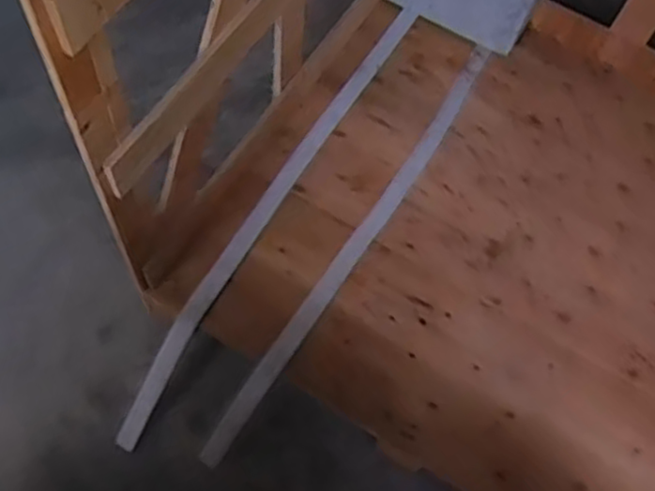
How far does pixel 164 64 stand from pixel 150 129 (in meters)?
0.842

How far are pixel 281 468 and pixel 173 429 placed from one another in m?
0.201

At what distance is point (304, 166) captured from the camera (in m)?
1.428

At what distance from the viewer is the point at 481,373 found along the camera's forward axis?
1251mm

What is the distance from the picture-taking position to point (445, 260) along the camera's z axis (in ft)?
4.466

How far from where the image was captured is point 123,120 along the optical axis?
36.51 inches

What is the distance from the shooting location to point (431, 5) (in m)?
1.628

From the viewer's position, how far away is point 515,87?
1.593 m

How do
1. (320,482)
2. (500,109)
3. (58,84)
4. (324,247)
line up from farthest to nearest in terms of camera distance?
1. (500,109)
2. (324,247)
3. (320,482)
4. (58,84)

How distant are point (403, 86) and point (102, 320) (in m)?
0.786

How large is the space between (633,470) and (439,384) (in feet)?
1.122

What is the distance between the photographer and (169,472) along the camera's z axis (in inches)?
48.45

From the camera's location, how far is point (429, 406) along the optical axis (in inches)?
47.86

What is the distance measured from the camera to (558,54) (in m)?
1.631

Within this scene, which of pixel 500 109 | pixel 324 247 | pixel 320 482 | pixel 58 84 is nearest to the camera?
pixel 58 84

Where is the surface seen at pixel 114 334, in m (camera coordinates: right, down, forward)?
(-0.392, 0.163, 1.317)

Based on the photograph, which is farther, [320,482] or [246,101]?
[246,101]

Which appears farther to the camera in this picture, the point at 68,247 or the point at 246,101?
the point at 246,101

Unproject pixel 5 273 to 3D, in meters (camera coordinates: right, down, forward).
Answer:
(-0.614, 0.053, 1.365)

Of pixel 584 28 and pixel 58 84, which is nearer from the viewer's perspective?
pixel 58 84

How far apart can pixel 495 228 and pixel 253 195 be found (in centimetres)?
47.2

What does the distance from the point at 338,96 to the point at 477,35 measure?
1.238 ft

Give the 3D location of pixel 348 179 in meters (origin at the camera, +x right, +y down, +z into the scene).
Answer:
(0.041, -0.130, 1.411)
